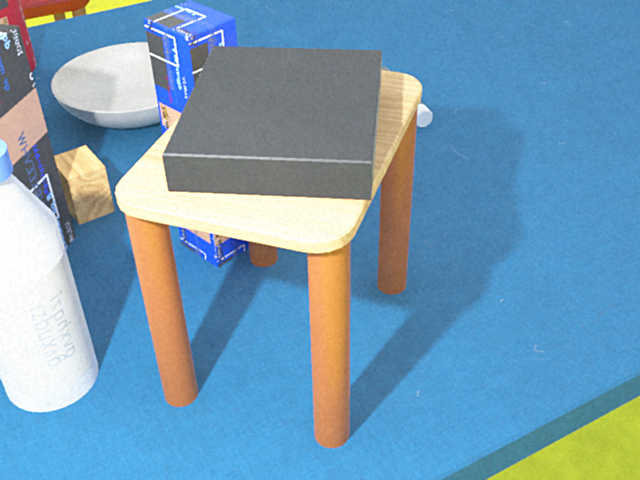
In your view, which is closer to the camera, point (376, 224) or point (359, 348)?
point (359, 348)

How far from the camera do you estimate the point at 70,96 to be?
763 millimetres

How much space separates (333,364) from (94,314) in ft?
0.700

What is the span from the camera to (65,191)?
62.9 cm

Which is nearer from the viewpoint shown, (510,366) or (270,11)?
(510,366)

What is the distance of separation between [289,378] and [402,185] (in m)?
0.142

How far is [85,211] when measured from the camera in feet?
2.067

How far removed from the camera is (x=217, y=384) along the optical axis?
1.643ft

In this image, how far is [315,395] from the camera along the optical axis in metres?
0.439

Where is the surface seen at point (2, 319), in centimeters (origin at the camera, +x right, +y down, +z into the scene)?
(-17.5, 4.4, 43.7)

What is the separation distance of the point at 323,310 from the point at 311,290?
0.039 ft

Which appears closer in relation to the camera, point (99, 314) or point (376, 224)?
point (99, 314)

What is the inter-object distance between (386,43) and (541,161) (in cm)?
27.0

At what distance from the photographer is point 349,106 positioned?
408mm

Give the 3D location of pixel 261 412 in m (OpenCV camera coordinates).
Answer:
(-0.036, 0.105, 0.483)

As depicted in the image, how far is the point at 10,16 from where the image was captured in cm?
78.3

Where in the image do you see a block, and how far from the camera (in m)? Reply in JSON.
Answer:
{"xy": [84, 184], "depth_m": 0.617}

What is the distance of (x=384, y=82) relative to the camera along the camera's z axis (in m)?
0.475
